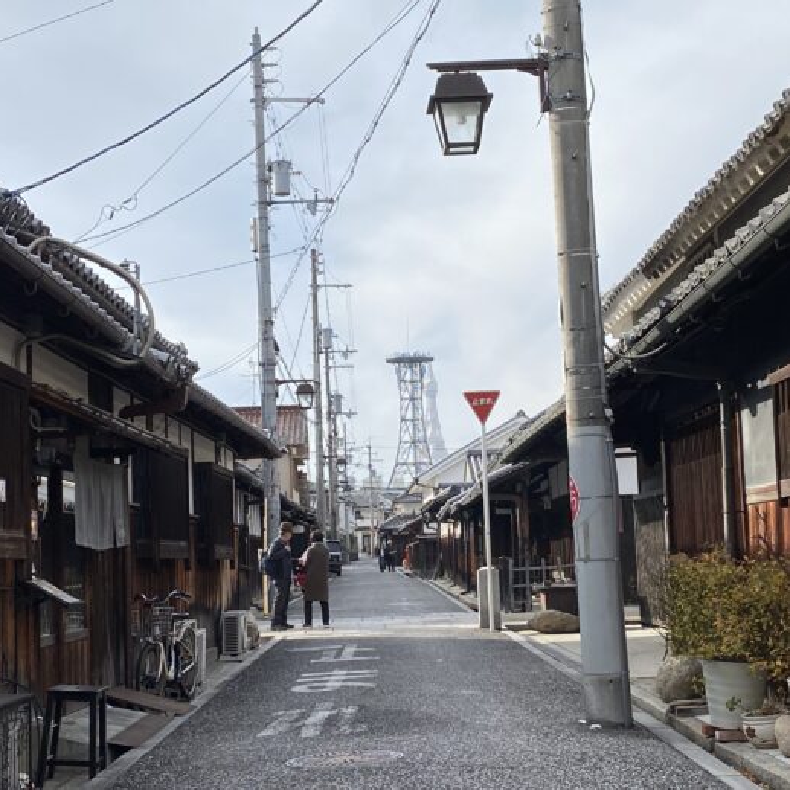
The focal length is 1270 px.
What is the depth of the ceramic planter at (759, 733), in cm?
941.4
